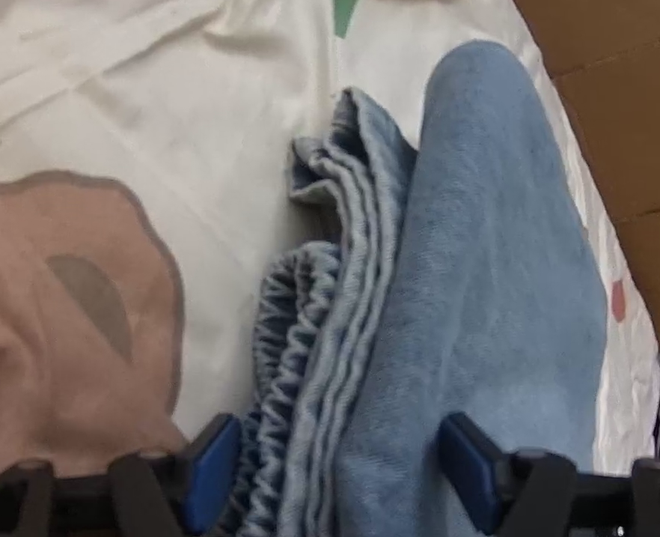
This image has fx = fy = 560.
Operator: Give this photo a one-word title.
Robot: Denim
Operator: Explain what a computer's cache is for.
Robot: A cache keeps frequently used data close at hand so that it can be accessed more quickly.
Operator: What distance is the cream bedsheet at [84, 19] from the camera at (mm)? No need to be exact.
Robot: 137 mm
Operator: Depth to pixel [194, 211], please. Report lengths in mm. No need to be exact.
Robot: 161 mm
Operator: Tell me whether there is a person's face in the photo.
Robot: No, there is no person's face in the photo.
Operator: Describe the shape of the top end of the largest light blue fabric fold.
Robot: It is rounded, like a smooth, narrow arch.
